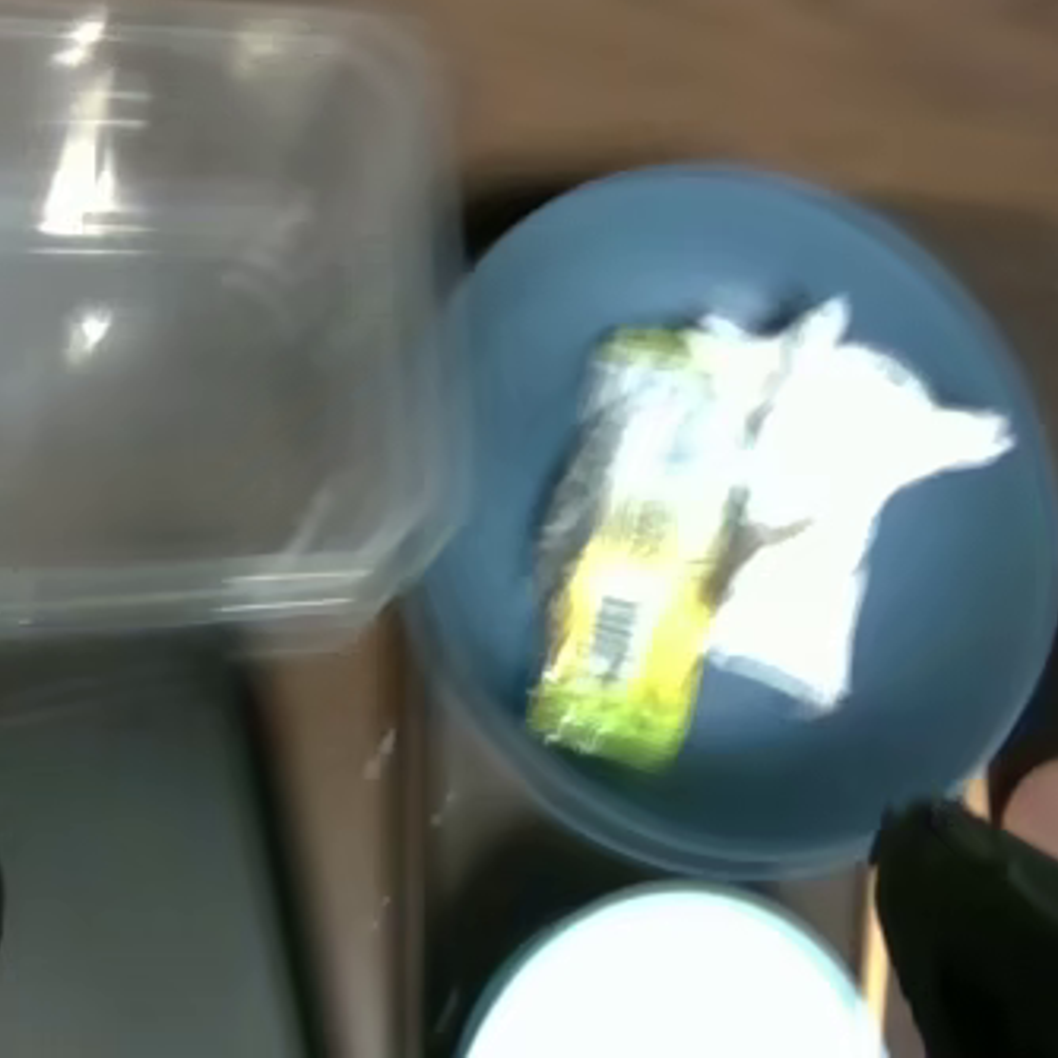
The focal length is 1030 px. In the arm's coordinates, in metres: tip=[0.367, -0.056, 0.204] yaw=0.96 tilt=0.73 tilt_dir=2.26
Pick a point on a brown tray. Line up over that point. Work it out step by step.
Brown tray: pixel (498, 869)
Spot straight below the gripper: (259, 776)
Offset right in the picture ≈ 0.071 m
Offset up in the picture ≈ -0.027 m
Picture right, in the arm's axes = (cos(yaw), sin(yaw)) = (cos(0.96), sin(0.96)) = (0.574, 0.819)
Picture up, in the arm's axes = (-sin(yaw), cos(yaw)) = (-0.819, 0.574)
Move = offset right · picture right + offset up · picture up = 0.071 · (0.574, 0.819) + (-0.027) · (-0.819, 0.574) = (0.063, 0.043) m
New position = tip + move = (0.367, -0.056) + (0.063, 0.043) = (0.430, -0.013) m
Distance to move = √(0.063² + 0.043²) = 0.076 m
Lined up to begin with (within 0.02 m)? 0.076 ≥ 0.02, so no
